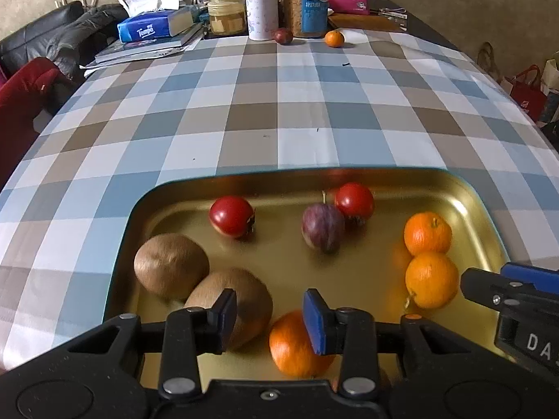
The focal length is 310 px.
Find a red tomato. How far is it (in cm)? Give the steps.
Position in the image: (230, 213)
Edge pixels: (208, 216), (254, 216)
Size in pixels = 254 - 208 = 46 px
Real size ≈ 3.8 cm
Distance = focal length * real size / size in pixels = 310 * 3.8 / 46 = 25.6 cm
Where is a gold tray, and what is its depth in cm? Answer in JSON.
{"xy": [364, 276], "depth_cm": 23.0}
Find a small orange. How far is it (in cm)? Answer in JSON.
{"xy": [428, 232], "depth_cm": 21.7}
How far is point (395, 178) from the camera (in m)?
0.26
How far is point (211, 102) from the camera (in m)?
0.40
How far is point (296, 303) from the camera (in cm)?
22.1
